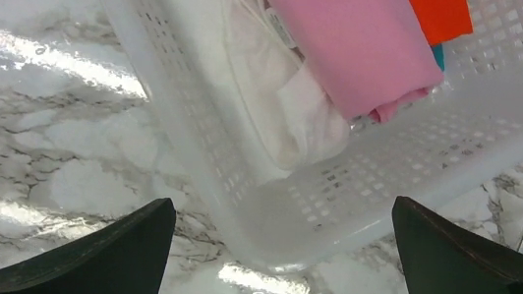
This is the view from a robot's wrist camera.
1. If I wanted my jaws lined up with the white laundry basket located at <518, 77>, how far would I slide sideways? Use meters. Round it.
Roughly 0.17 m to the right.
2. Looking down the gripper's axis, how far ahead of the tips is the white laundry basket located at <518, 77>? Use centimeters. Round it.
Approximately 15 cm.
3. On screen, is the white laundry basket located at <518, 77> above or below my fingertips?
In the picture, the white laundry basket located at <518, 77> is above the fingertips.
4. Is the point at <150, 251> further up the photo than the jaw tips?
No.
